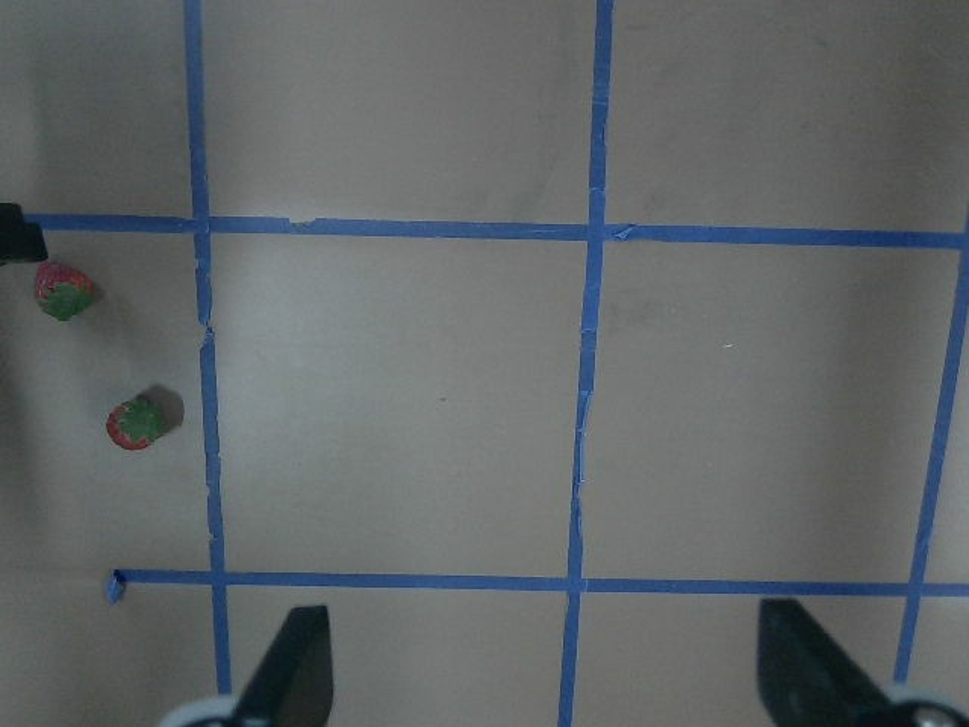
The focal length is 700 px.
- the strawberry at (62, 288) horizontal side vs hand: left
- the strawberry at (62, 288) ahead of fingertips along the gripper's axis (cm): 26
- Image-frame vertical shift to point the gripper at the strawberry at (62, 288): up
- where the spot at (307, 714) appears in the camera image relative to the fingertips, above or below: below
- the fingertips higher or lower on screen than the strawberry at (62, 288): lower
